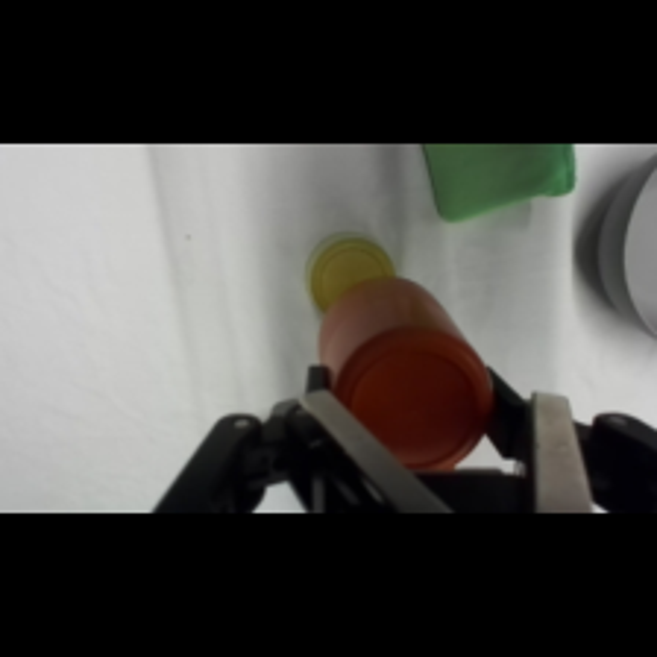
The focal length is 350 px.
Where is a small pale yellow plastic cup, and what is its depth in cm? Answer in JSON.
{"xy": [350, 268], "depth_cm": 22.6}
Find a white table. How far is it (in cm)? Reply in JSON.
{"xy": [133, 324], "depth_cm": 32.6}
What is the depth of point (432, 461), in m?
0.134
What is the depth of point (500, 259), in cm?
30.8
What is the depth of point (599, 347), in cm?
31.9
